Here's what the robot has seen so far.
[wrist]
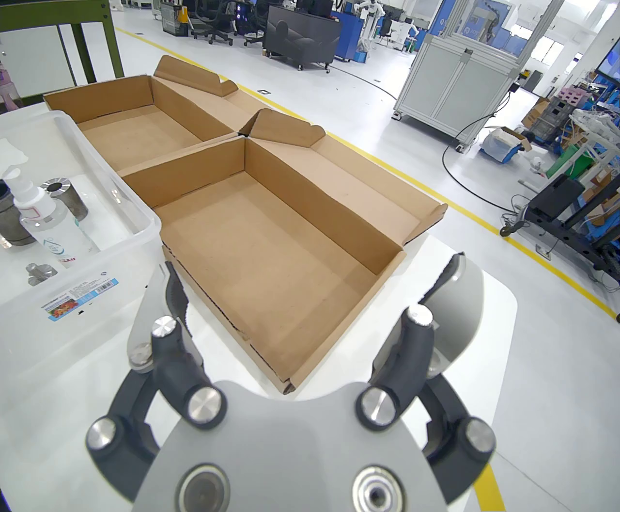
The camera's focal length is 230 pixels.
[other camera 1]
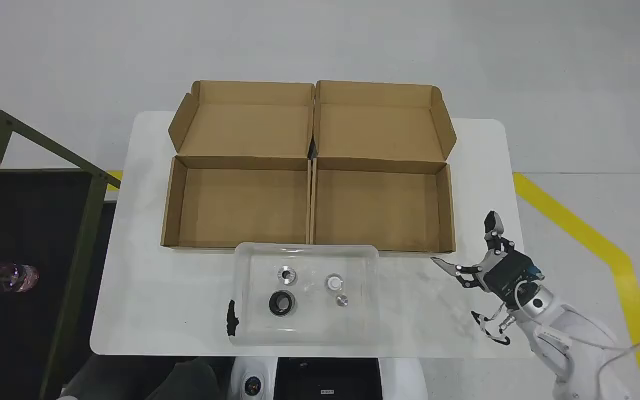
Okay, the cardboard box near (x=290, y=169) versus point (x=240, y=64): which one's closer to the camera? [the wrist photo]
The cardboard box near (x=290, y=169).
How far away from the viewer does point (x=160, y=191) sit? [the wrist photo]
0.347 m.
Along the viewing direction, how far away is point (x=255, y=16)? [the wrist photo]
3.447 m.
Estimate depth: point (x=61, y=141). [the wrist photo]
0.330 m.
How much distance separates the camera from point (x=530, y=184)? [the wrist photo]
2.350 m.
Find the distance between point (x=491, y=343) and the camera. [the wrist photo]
0.319 m.
